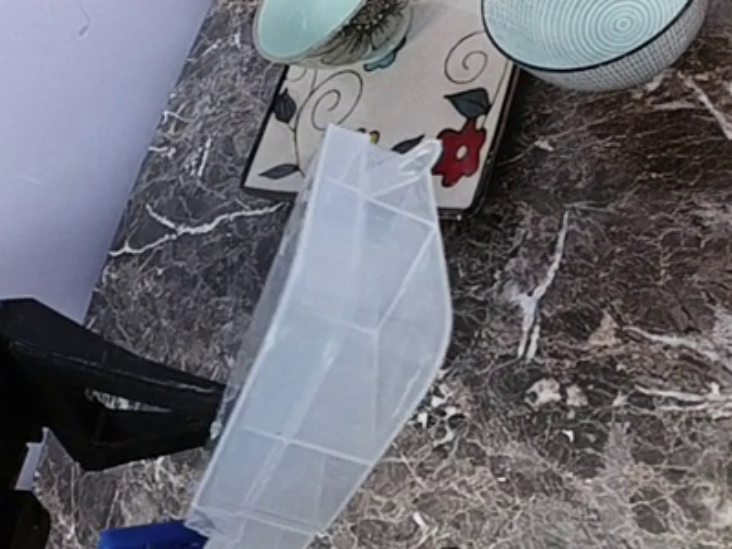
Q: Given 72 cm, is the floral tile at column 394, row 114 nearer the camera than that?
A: Yes.
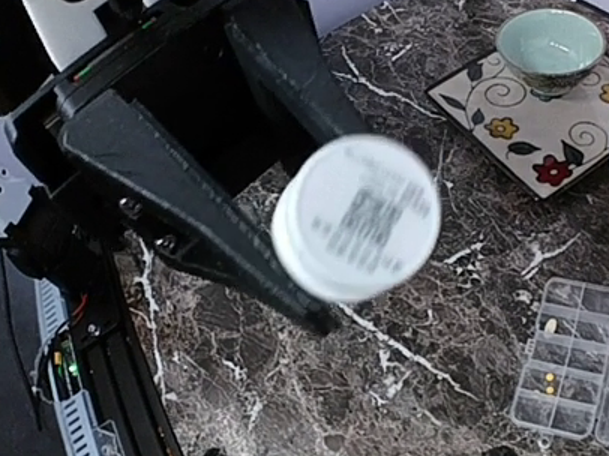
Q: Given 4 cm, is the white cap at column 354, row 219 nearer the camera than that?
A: No.
